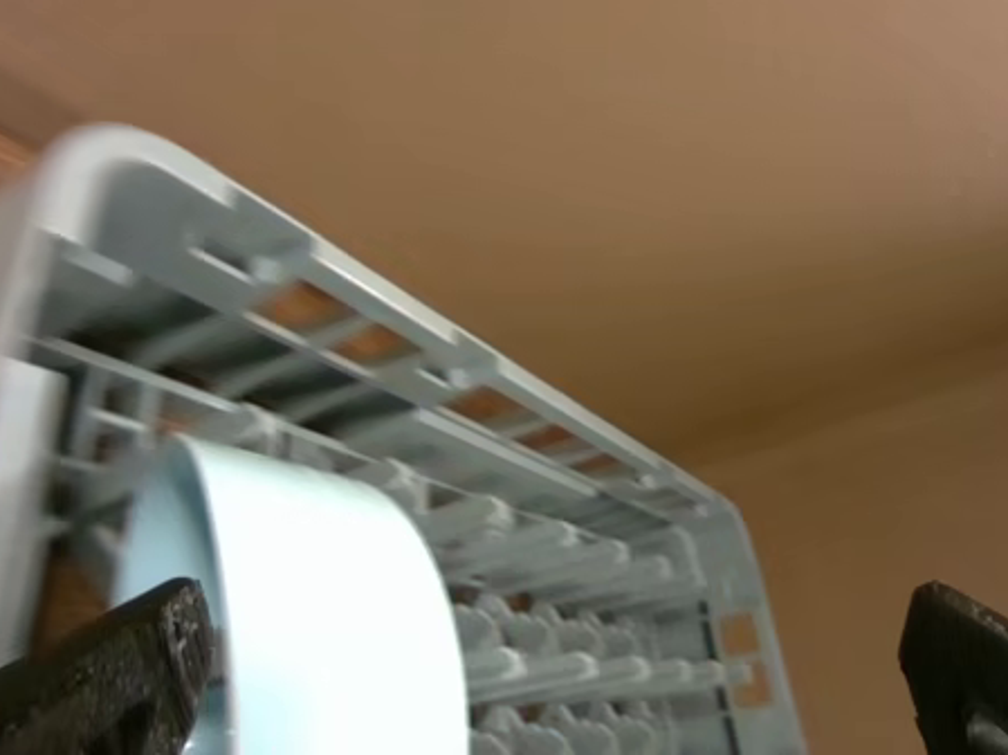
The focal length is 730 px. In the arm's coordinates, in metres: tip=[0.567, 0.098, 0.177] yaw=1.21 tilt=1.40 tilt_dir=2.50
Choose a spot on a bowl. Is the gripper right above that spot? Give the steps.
Bowl: pixel (304, 607)
Going straight down, the gripper lands at: (266, 695)
Error right in the image ≈ 0.002 m
Error up in the image ≈ 0.016 m
Image right, in the arm's axes = (cos(yaw), sin(yaw)) = (cos(1.21), sin(1.21)) = (0.353, 0.936)
Image up, in the arm's axes = (-sin(yaw), cos(yaw)) = (-0.936, 0.353)
Move = error right · image right + error up · image up = 0.002 · (0.353, 0.936) + 0.016 · (-0.936, 0.353) = (-0.014, 0.008) m
Target = tip + move = (0.567, 0.098) + (-0.014, 0.008) = (0.553, 0.106) m
Distance to move = √((-0.014)² + 0.008²) = 0.016 m
Lined up (within 0.02 m)? 0.016 < 0.02, so yes
